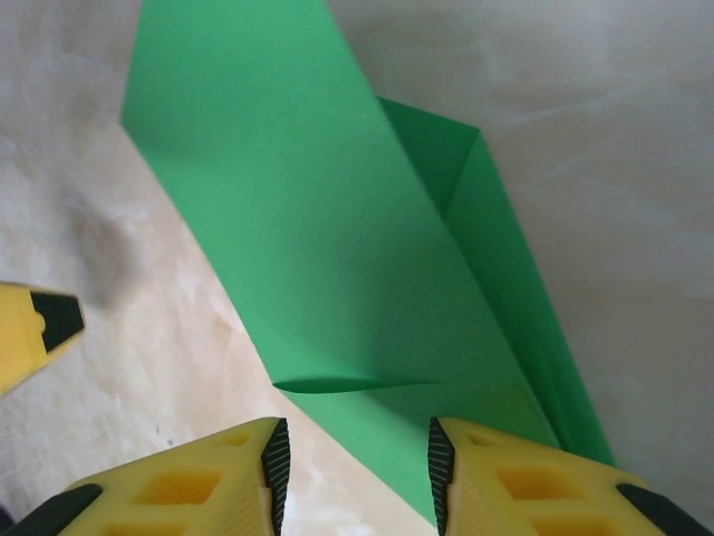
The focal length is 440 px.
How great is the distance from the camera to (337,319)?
99 millimetres

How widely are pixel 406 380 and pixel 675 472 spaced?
2.12 inches

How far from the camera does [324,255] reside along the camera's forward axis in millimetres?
96

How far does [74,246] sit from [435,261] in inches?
8.12

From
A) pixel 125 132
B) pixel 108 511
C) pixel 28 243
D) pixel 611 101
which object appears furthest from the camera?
pixel 28 243

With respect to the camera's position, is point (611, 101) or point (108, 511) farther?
point (611, 101)

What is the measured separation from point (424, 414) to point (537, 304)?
0.032 meters

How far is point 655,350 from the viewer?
3.22 inches

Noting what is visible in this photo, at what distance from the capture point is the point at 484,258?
0.274 feet

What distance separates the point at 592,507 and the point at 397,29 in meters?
0.100

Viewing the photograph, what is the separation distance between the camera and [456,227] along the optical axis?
0.282 ft

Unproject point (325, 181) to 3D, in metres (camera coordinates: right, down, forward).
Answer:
(-0.006, -0.018, 0.089)

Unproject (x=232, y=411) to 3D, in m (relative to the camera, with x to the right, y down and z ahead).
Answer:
(-0.046, 0.051, 0.162)

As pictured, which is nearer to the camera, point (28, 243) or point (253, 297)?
point (253, 297)

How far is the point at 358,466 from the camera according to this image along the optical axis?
130mm

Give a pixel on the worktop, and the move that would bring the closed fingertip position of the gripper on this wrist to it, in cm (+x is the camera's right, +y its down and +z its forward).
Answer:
(625,134), offset (4.8, -6.0, -1.4)

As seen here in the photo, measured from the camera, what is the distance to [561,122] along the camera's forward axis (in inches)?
3.33

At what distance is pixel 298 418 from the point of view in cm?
14.2
